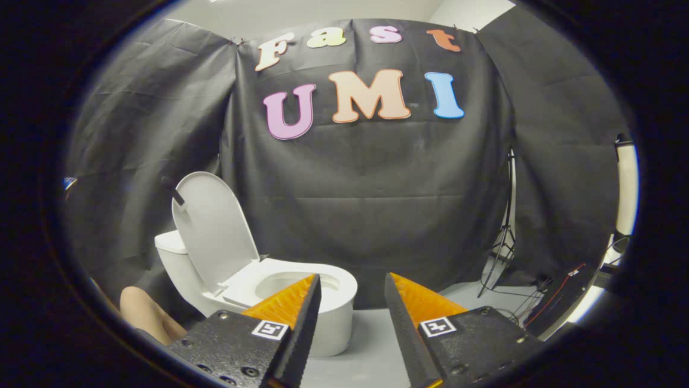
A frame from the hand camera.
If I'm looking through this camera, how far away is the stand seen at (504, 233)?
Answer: Its depth is about 58.8cm.
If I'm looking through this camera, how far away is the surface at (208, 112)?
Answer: Its depth is about 55.3cm.
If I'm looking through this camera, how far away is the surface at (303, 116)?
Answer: Its depth is about 60.6cm.
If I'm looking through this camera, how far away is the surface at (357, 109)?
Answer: Its depth is about 56.9cm.
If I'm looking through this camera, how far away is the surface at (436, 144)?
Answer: Its depth is about 55.0cm.
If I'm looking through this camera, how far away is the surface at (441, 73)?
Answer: Its depth is about 50.5cm.
